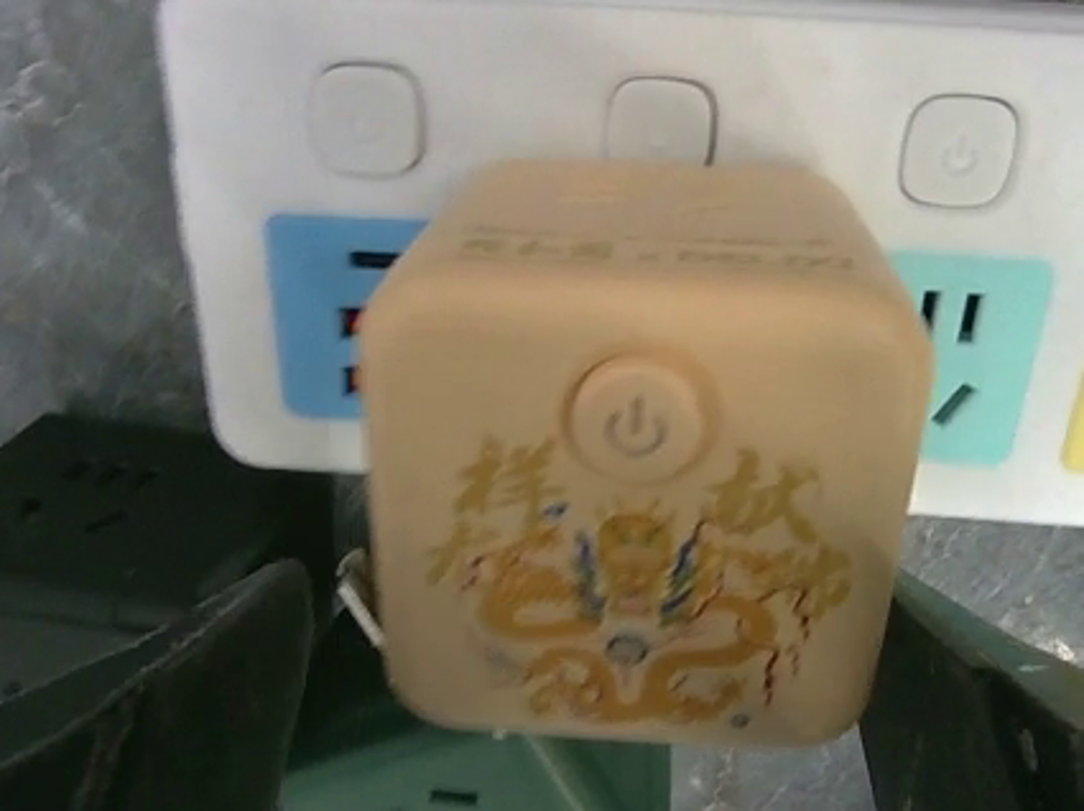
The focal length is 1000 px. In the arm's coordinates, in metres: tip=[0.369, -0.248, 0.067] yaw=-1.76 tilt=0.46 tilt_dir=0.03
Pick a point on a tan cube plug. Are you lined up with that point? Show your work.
Tan cube plug: pixel (638, 445)
Spot straight below the gripper: (577, 572)
Offset right in the image ≈ 0.011 m
Offset up in the image ≈ 0.040 m
Image right, in the arm's axes = (cos(yaw), sin(yaw)) = (cos(-1.76), sin(-1.76)) = (-0.188, -0.982)
Image up, in the arm's axes = (-sin(yaw), cos(yaw)) = (0.982, -0.188)
Move = offset right × image right + offset up × image up = 0.011 × (-0.188, -0.982) + 0.040 × (0.982, -0.188) = (0.037, -0.018) m
New position = tip + move = (0.369, -0.248) + (0.037, -0.018) = (0.406, -0.266) m
Length of the move = √(0.037² + (-0.018)²) = 0.041 m
Lined up (within 0.02 m)? 0.041 ≥ 0.02, so no
